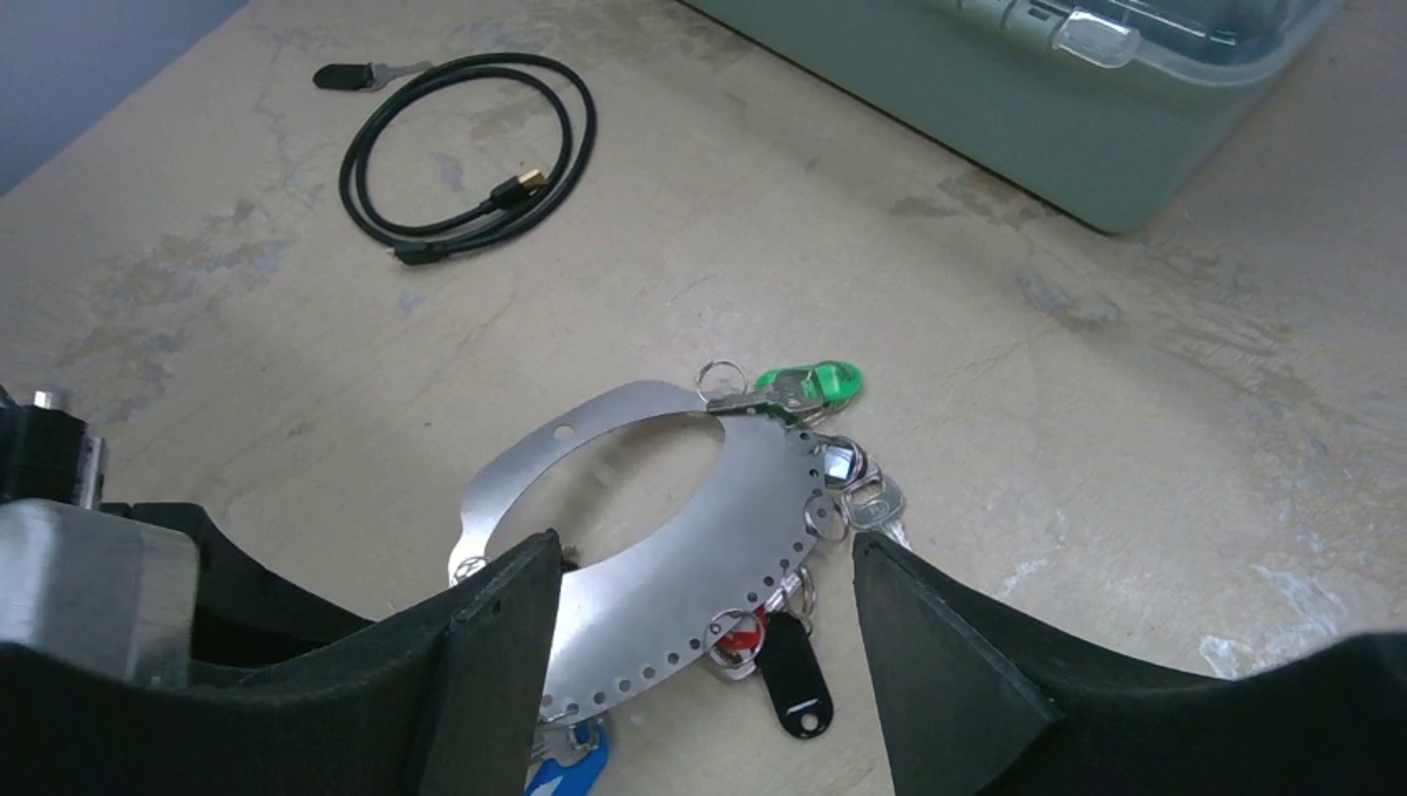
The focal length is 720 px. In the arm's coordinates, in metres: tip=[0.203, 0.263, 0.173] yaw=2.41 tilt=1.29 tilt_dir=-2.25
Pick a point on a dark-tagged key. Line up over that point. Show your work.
Dark-tagged key: at (793, 679)
Going straight down, the gripper lands at: (779, 650)
Offset right in the picture ≈ 0.005 m
Offset up in the picture ≈ -0.010 m
Picture right, in the arm's axes = (cos(yaw), sin(yaw)) = (cos(2.41), sin(2.41)) = (-0.744, 0.668)
Picture up, in the arm's axes = (-sin(yaw), cos(yaw)) = (-0.668, -0.744)
Move = offset right * picture right + offset up * picture up = 0.005 * (-0.744, 0.668) + (-0.010) * (-0.668, -0.744) = (0.003, 0.011) m
Target = tip + move = (0.203, 0.263) + (0.003, 0.011) = (0.206, 0.274) m
Length of the move = sqrt(0.003^2 + 0.011^2) = 0.011 m
Lined up already (within 0.02 m)? 0.011 < 0.02, so yes
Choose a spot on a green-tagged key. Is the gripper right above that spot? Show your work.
Green-tagged key: at (833, 380)
Going straight down, the gripper lands at: (779, 650)
Offset right in the picture ≈ 0.029 m
Offset up in the picture ≈ 0.117 m
Picture right, in the arm's axes = (cos(yaw), sin(yaw)) = (cos(2.41), sin(2.41)) = (-0.744, 0.668)
Picture up, in the arm's axes = (-sin(yaw), cos(yaw)) = (-0.668, -0.744)
Move = offset right * picture right + offset up * picture up = 0.029 * (-0.744, 0.668) + 0.117 * (-0.668, -0.744) = (-0.100, -0.068) m
Target = tip + move = (0.203, 0.263) + (-0.100, -0.068) = (0.103, 0.195) m
Length of the move = sqrt((-0.100)^2 + (-0.068)^2) = 0.121 m
Lined up (within 0.02 m)? 0.121 >= 0.02, so no
